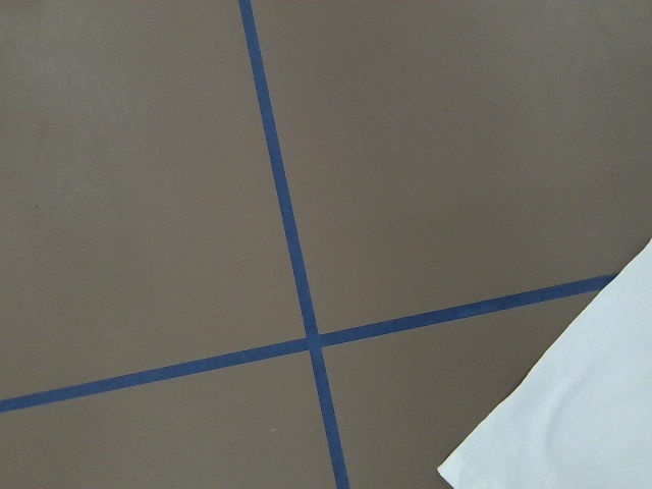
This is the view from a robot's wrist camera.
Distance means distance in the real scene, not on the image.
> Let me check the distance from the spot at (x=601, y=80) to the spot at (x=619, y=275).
15.5 cm
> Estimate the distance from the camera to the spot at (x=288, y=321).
37.9 cm
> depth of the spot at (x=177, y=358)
38.4 cm
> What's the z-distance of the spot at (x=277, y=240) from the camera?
38.6 cm
